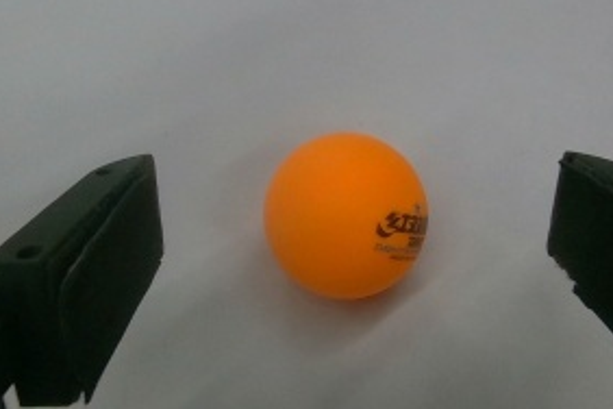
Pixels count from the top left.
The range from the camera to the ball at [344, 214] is 10.1 cm.
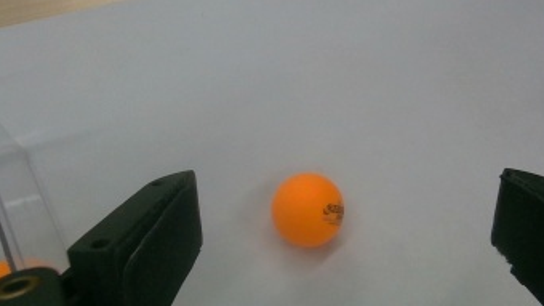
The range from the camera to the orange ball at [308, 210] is 17.4 cm.
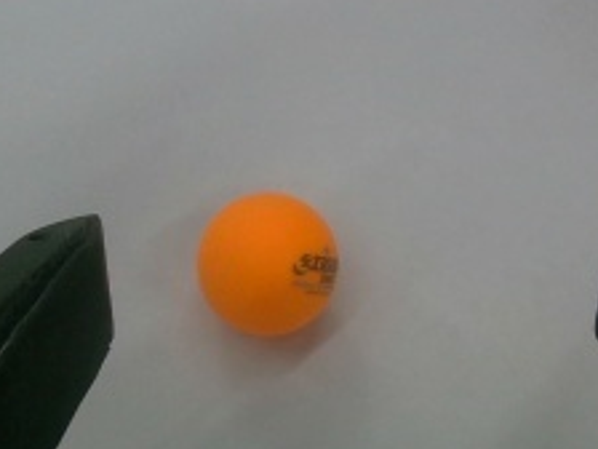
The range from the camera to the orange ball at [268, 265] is 14.8 cm.
